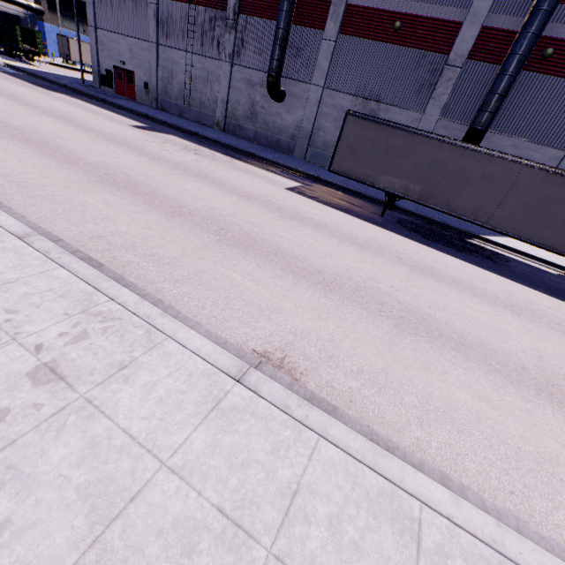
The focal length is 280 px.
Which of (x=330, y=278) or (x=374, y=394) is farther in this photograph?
(x=330, y=278)

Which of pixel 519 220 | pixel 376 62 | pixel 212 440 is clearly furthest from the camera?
pixel 376 62

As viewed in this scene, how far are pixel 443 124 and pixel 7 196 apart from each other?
847 inches

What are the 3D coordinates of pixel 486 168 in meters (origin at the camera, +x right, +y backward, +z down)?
(8.40, -11.62, -4.70)

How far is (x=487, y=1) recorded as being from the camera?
1485 cm

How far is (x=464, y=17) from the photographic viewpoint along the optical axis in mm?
15594

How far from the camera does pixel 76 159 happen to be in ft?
34.1

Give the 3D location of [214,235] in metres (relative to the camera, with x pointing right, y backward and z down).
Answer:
(-1.91, -7.99, -1.34)

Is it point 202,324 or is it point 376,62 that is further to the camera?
point 376,62

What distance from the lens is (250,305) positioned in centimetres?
571

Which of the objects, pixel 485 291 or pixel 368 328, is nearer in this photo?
pixel 368 328

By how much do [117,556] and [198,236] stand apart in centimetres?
653

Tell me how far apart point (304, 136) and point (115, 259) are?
19.8m

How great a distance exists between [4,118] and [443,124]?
76.1 ft

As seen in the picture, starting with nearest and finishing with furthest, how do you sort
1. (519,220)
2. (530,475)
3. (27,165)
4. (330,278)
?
(530,475), (330,278), (27,165), (519,220)

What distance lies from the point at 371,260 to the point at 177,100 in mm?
26087

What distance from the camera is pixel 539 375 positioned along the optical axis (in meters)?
6.16

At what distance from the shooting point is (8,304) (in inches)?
156

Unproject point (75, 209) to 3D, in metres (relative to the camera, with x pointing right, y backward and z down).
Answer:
(-5.31, -7.25, -1.87)

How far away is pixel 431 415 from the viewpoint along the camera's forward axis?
451cm

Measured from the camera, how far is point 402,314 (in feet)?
22.6

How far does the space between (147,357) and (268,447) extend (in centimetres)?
196

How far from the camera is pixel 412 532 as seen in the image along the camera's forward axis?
2855 millimetres
